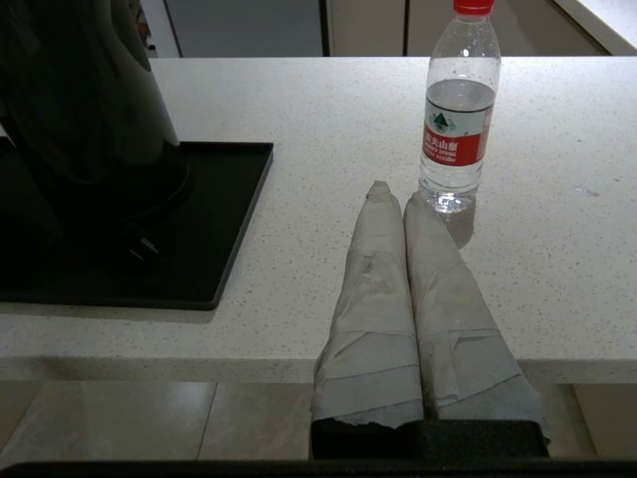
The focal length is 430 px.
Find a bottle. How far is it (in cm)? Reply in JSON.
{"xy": [464, 65], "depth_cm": 34.5}
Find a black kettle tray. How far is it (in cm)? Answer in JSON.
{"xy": [34, 266], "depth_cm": 39.3}
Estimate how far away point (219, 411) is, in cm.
116.7
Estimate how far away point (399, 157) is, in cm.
51.4
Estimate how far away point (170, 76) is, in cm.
66.6
